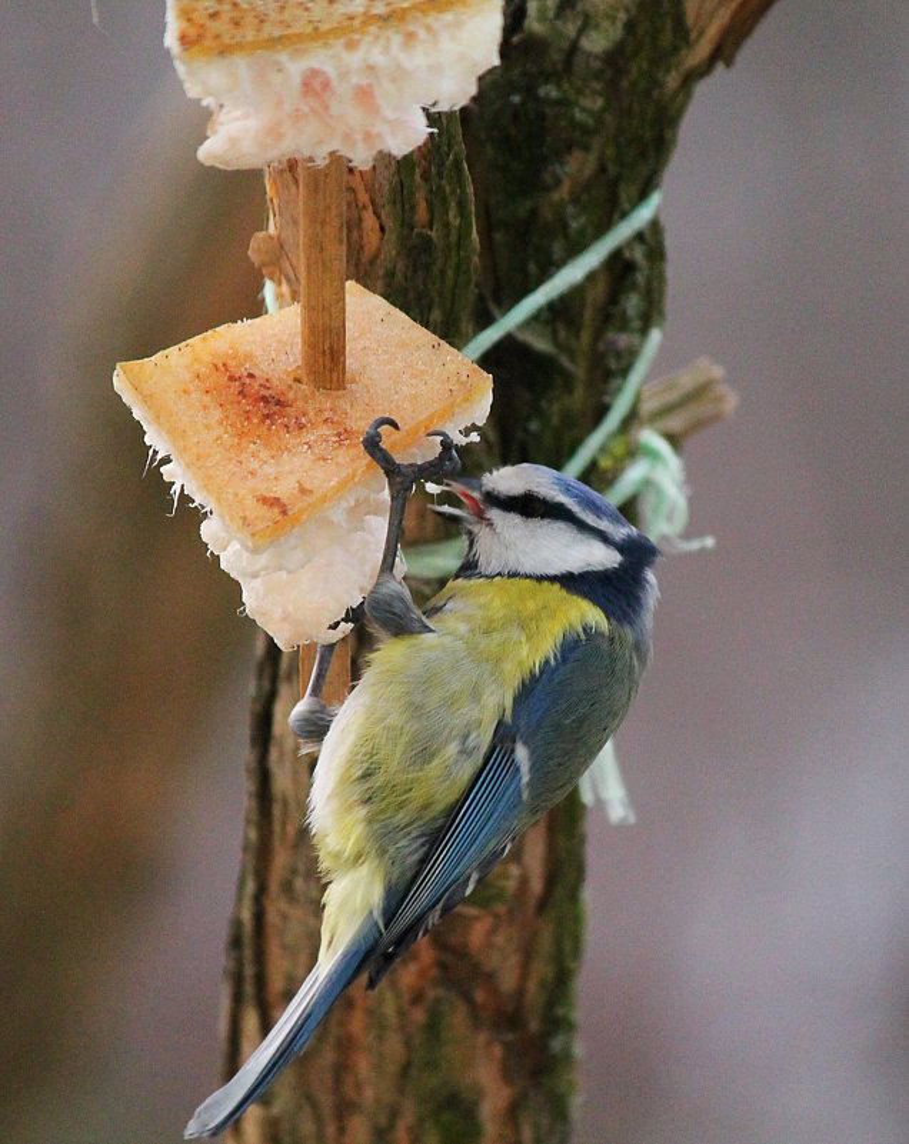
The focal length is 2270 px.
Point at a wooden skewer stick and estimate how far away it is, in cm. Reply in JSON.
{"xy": [323, 352], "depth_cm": 32.4}
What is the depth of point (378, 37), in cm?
29.5
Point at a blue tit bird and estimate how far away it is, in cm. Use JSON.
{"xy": [460, 727], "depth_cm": 38.6}
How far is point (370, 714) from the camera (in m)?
0.385
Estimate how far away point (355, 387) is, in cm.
33.1
